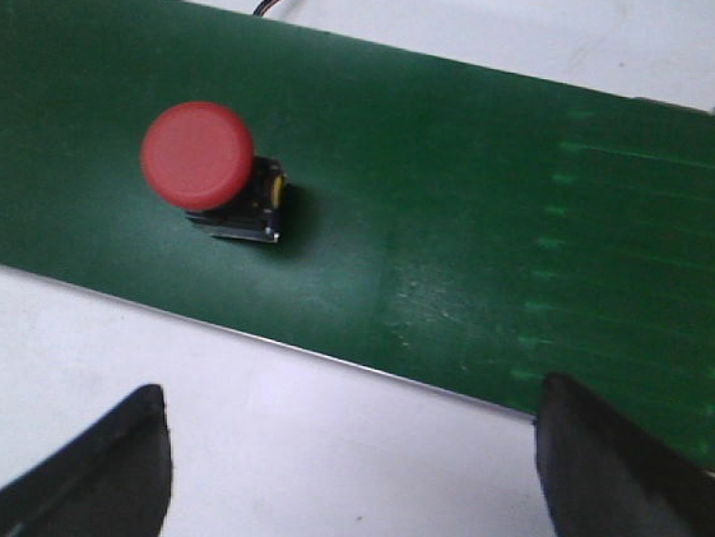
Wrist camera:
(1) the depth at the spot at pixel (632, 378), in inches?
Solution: 10.3
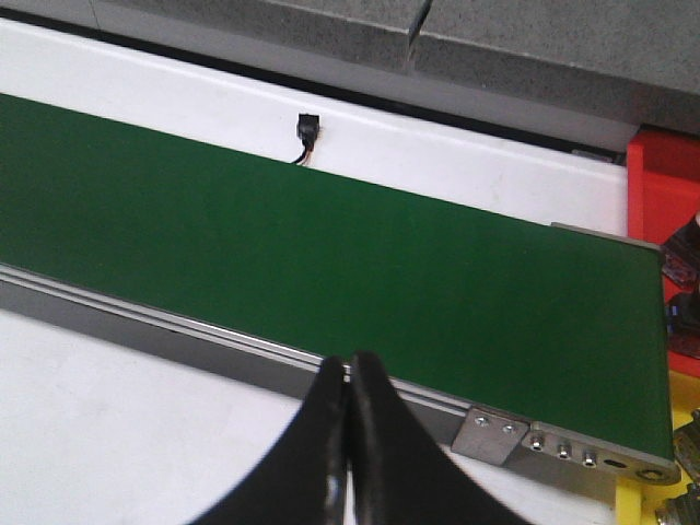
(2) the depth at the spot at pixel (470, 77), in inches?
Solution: 19.6
